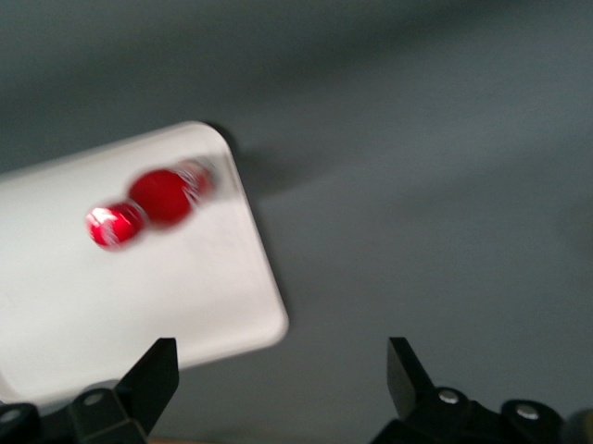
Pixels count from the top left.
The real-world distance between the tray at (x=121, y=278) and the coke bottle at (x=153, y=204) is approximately 210 mm.
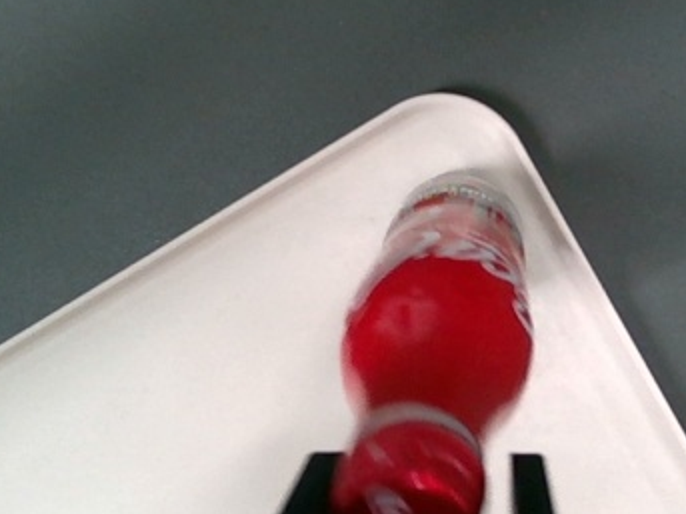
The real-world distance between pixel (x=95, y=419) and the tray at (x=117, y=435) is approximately 11 mm.
